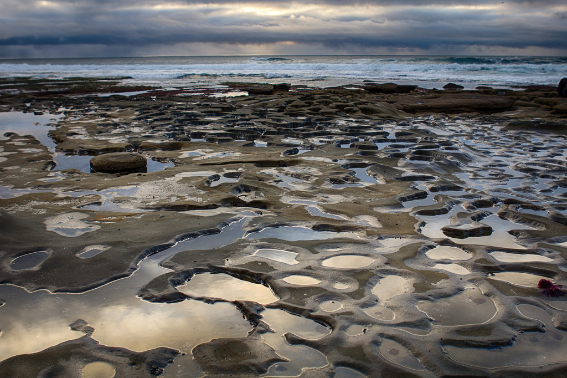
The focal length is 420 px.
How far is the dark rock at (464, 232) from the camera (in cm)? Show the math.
Edge pixels: (442, 232), (492, 230)
Physical span ~ 37.6 cm
Span in pixels = sqrt((492 - 442)**2 + (232 - 230)**2) = 50 px
Depth = focal length * physical span / span in pixels = 420 * 37.6 / 50 = 315.8 cm
